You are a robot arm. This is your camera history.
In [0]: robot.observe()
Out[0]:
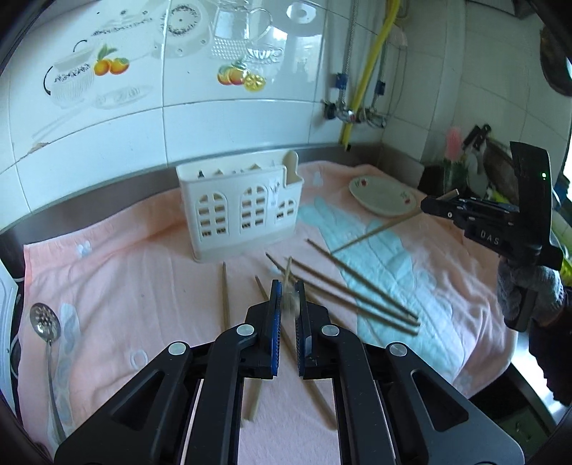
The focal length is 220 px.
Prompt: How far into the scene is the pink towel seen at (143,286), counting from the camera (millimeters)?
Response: 267

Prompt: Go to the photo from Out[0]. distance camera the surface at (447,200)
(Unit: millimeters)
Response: 196

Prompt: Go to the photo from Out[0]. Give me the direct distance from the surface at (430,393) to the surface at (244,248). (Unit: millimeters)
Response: 332

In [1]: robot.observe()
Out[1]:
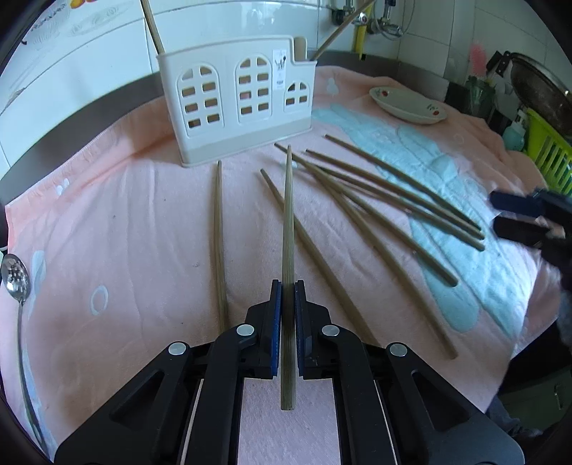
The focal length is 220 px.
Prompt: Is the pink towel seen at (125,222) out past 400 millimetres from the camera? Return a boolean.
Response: false

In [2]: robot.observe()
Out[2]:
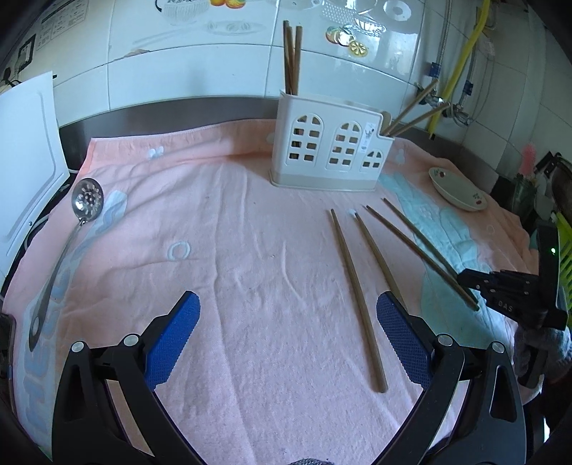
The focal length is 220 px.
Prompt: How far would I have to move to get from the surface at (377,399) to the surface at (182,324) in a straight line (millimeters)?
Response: 162

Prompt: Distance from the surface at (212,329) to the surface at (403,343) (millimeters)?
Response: 146

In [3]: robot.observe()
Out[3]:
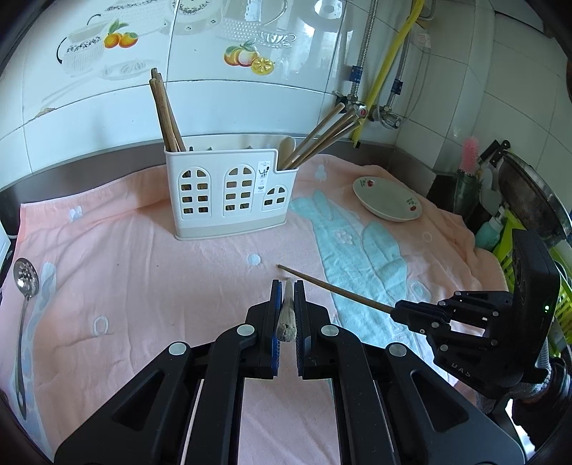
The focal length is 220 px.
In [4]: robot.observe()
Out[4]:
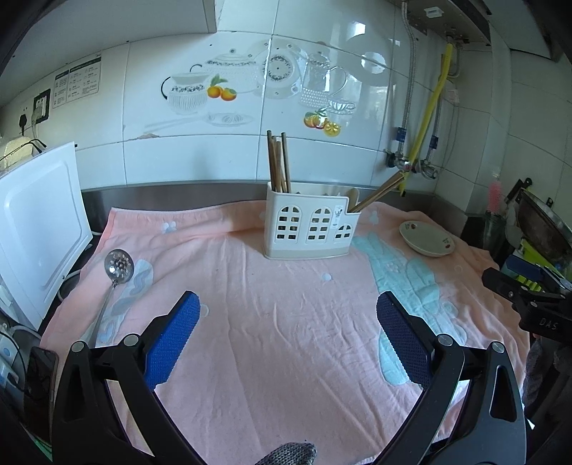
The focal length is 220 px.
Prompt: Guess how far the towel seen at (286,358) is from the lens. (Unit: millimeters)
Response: 256

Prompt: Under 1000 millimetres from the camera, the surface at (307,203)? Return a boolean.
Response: true

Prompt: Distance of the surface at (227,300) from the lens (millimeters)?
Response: 330

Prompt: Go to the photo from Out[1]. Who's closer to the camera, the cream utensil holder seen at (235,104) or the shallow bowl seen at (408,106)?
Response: cream utensil holder

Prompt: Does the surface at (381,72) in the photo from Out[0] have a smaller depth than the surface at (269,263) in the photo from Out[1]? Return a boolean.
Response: false

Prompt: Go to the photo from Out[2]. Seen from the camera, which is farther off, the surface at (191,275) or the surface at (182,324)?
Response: surface at (191,275)

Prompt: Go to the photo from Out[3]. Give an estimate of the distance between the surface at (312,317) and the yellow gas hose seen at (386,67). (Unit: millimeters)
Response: 549

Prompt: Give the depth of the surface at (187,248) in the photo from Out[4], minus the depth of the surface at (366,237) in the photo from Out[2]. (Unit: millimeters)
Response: 143

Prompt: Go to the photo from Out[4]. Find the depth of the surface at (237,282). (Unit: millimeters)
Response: 369

